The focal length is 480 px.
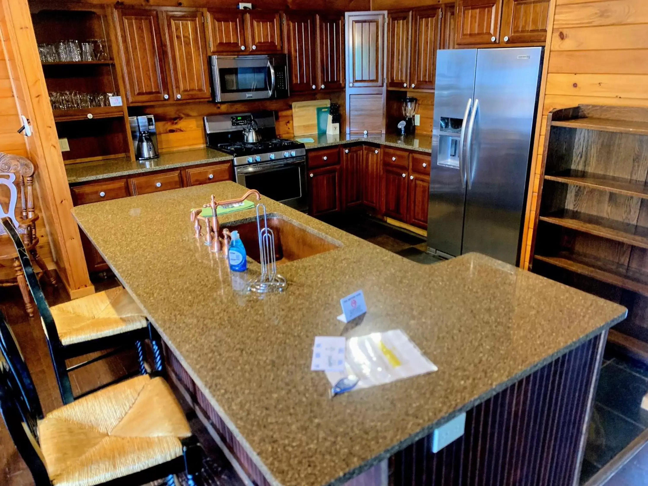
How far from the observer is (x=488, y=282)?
1682mm

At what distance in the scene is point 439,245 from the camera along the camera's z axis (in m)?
4.17

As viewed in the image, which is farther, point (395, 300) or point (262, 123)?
point (262, 123)

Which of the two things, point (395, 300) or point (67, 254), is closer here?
point (395, 300)

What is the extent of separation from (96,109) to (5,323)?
2571mm

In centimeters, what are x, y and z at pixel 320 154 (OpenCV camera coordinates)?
(-3, -84, 464)

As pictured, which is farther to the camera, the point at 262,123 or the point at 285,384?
the point at 262,123

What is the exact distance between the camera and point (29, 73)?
2947 mm

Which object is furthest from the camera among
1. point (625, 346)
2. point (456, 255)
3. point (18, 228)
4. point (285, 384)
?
point (456, 255)

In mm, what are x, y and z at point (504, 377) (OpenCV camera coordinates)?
(438, 326, 1174)

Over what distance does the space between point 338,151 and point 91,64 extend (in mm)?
2240

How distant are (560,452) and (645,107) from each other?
176 cm

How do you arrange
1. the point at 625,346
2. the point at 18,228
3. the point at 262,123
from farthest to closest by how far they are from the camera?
1. the point at 262,123
2. the point at 18,228
3. the point at 625,346

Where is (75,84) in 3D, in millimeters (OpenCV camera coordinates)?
(-1966, -1255, 3830)

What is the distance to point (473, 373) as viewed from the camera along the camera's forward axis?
46.9 inches

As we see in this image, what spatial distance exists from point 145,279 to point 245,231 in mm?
733

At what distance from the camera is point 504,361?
1.23 metres

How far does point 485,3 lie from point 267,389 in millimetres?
3568

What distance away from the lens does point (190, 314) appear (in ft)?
4.95

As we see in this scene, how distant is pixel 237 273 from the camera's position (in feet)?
5.94

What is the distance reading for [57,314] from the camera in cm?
211

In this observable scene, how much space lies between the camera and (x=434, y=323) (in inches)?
56.1

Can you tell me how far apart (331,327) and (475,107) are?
8.76ft
